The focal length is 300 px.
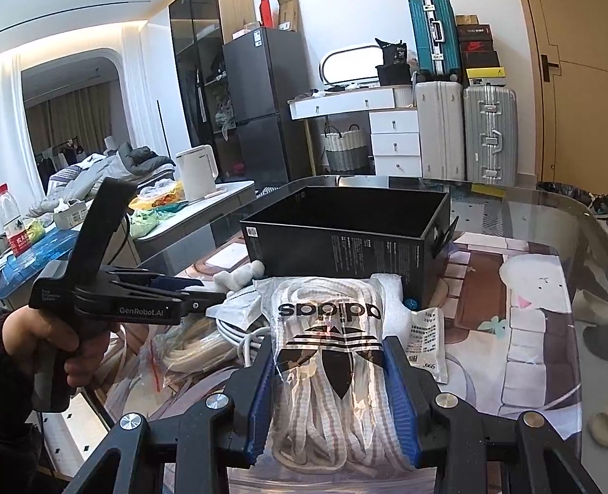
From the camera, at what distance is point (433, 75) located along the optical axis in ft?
5.09

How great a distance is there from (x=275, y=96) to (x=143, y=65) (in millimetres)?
2192

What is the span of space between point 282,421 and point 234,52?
2.81 metres

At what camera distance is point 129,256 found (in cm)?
76.3

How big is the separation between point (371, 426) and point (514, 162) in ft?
6.38

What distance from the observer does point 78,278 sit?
17.3 centimetres

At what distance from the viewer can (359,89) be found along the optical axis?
6.114 ft

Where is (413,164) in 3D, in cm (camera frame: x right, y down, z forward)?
(73.0, -56.7, 188.5)

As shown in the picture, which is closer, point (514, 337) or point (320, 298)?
point (320, 298)

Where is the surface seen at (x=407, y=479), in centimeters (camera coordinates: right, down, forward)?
(3.2, 7.6, 7.2)

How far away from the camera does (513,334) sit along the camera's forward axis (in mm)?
181

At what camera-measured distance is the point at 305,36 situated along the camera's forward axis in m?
2.23

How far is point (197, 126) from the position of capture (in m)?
2.89

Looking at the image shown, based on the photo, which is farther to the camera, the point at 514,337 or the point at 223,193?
the point at 223,193

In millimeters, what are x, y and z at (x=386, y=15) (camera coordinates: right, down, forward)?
(582, -1843, 1780)

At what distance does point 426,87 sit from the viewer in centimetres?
157.2

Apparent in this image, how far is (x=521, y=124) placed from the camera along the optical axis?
1656 millimetres

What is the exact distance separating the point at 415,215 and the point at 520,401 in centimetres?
21.2

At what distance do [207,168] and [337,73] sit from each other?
1.62 metres

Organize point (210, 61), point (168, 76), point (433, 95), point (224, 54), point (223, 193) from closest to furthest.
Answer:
point (223, 193) → point (433, 95) → point (224, 54) → point (210, 61) → point (168, 76)

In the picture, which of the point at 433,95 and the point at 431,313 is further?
the point at 433,95

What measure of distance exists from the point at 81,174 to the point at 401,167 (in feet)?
7.83

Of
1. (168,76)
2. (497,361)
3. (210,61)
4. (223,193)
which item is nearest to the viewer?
(497,361)
